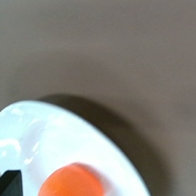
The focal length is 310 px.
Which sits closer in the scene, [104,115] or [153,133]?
[153,133]

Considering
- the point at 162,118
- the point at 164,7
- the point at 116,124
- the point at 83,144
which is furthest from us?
the point at 83,144

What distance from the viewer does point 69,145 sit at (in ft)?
1.22

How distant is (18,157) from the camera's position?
41.1 centimetres

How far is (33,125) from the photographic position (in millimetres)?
368

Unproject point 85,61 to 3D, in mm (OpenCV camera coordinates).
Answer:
(-12, -36, 303)

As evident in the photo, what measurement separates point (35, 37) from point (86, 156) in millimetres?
143

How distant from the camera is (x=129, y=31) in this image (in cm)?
25.8

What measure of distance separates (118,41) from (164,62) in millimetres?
45

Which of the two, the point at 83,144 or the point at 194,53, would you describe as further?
the point at 83,144

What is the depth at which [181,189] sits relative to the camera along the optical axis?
319mm

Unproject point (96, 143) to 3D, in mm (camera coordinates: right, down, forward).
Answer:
(-1, 47, 331)

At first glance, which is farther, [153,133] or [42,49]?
[42,49]

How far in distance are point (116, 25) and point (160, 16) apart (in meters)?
0.04

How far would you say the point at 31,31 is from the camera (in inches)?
12.73

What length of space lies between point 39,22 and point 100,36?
0.234 feet

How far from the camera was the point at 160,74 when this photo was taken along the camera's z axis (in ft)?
0.86

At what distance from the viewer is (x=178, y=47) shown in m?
0.24

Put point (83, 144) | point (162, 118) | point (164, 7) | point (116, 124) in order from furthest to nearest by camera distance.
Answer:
point (83, 144), point (116, 124), point (162, 118), point (164, 7)

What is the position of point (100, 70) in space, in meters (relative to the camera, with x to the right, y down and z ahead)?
(0.003, -0.027, 0.298)

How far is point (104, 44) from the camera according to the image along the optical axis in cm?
28.1

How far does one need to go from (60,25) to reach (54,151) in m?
0.16

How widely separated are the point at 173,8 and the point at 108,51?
0.252 feet
